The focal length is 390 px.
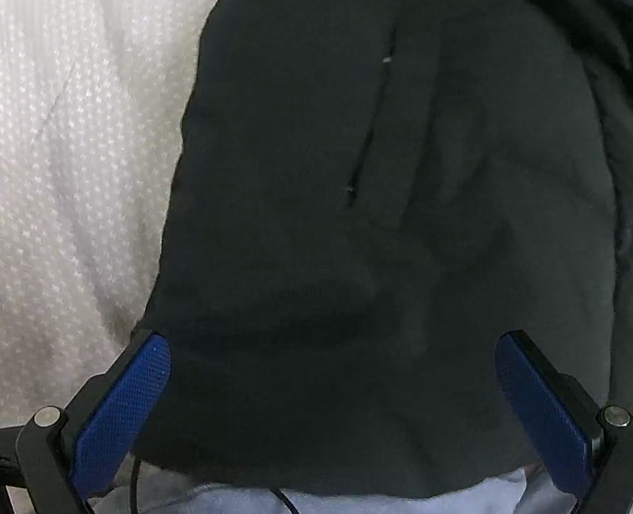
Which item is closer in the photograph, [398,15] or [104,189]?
[104,189]

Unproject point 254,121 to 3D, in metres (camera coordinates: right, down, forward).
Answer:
(-0.024, -0.052, 0.144)

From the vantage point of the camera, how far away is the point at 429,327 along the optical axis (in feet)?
0.523

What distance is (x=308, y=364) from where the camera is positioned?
14.3 centimetres

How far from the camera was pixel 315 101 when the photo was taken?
15.3 cm

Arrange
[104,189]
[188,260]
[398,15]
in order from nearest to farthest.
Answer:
[188,260], [104,189], [398,15]

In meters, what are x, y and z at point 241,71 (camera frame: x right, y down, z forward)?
(-0.031, -0.074, 0.143)

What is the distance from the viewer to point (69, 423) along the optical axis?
66mm

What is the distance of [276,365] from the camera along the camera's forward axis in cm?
14.0

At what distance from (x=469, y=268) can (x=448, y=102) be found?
0.085 meters

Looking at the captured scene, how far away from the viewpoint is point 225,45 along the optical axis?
0.463ft

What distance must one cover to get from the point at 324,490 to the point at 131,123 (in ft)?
0.583

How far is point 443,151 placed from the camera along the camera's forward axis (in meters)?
0.174

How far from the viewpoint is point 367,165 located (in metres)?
0.159

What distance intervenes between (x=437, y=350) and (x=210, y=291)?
0.316ft

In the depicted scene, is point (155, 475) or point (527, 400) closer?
point (527, 400)

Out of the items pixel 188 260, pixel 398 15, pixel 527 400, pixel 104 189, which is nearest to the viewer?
pixel 527 400

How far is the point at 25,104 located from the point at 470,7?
260 mm

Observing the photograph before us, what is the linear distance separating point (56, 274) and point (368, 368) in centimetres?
14.0

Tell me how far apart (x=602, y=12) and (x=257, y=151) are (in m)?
0.332

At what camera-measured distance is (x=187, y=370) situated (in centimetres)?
13.1

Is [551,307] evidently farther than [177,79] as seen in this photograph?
Yes

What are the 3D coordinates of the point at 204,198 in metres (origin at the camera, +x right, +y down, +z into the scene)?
(-0.041, -0.021, 0.137)
